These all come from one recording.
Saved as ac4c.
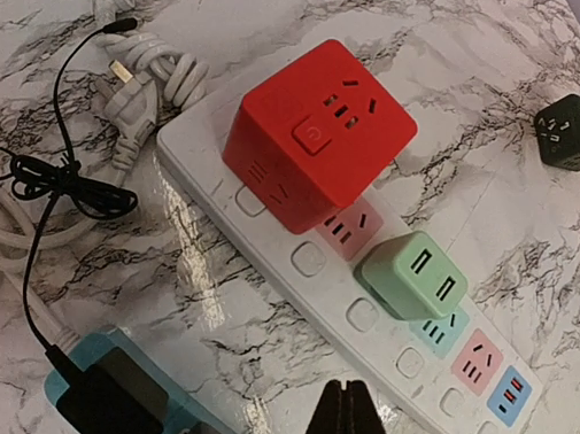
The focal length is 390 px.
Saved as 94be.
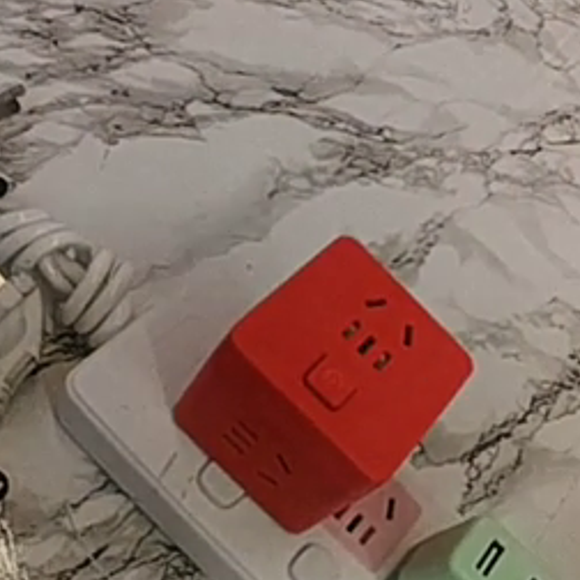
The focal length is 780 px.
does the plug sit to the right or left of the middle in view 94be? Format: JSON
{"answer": "left"}
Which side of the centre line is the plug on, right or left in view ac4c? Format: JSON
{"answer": "right"}
